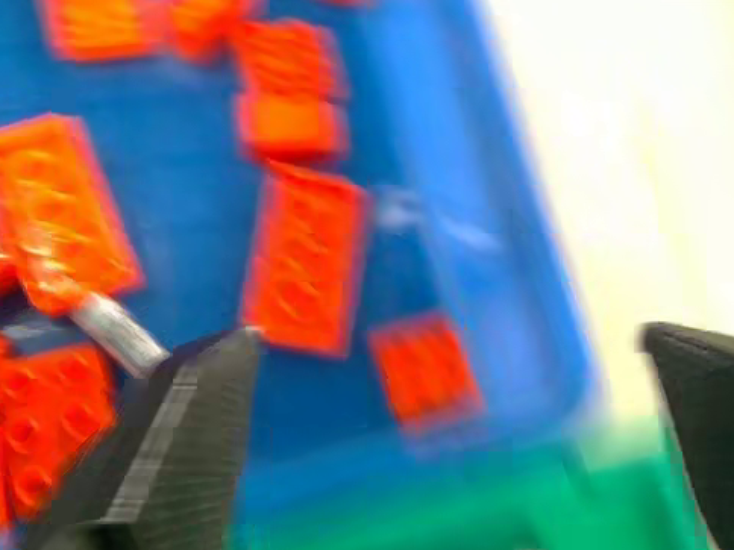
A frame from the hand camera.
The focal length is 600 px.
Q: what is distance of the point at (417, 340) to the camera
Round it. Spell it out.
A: twenty centimetres
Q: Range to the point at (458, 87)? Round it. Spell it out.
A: twenty-four centimetres
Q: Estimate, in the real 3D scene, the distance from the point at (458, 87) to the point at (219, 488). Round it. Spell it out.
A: twenty centimetres
